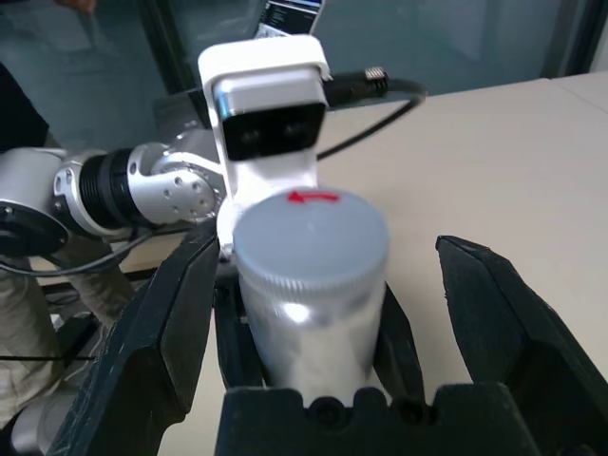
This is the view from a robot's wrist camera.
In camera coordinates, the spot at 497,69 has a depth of 1134 millimetres.
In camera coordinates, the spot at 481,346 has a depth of 93 millimetres.
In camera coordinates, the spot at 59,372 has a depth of 737 millimetres.
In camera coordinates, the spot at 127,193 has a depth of 257 millimetres.
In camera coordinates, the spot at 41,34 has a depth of 929 millimetres.
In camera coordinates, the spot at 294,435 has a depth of 57 millimetres.
